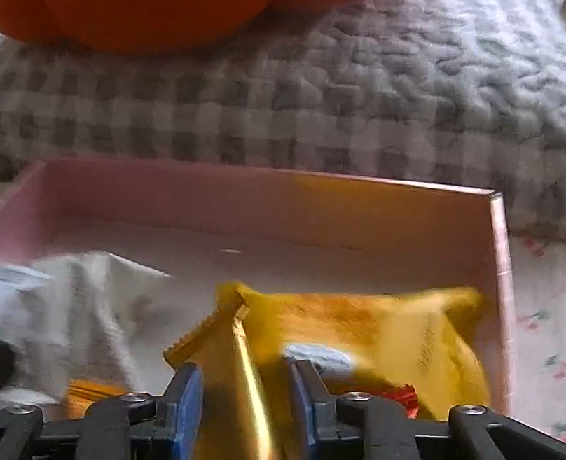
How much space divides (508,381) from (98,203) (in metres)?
0.24

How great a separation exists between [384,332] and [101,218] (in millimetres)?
207

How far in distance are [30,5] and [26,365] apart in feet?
0.83

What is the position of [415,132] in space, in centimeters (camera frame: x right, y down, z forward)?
(7.2, -5.3, 27.5)

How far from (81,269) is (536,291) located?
0.21 m

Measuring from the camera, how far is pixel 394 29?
0.32 metres

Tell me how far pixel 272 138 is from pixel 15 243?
158 millimetres

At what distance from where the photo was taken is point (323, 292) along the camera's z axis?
0.25 meters

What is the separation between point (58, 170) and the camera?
284mm

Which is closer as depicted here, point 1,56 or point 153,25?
point 153,25

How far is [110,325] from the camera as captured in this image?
0.19 meters

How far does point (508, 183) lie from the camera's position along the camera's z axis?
0.27 m

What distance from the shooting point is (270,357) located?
137 millimetres

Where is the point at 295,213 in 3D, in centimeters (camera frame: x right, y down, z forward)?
(0.6, -0.8, 26.0)

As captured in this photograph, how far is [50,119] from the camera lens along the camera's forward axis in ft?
1.08

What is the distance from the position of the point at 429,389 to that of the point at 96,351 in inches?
4.93

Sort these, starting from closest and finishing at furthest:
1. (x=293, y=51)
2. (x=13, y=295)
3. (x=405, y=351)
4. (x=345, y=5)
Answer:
(x=405, y=351) → (x=13, y=295) → (x=293, y=51) → (x=345, y=5)

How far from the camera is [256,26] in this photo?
0.33 m

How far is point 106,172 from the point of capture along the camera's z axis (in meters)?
0.28

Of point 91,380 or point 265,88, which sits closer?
point 91,380

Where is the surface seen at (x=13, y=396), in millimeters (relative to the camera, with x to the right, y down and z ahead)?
(-96, 59, 163)

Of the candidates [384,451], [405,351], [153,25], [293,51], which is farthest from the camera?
[293,51]

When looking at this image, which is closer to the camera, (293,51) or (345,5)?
(293,51)
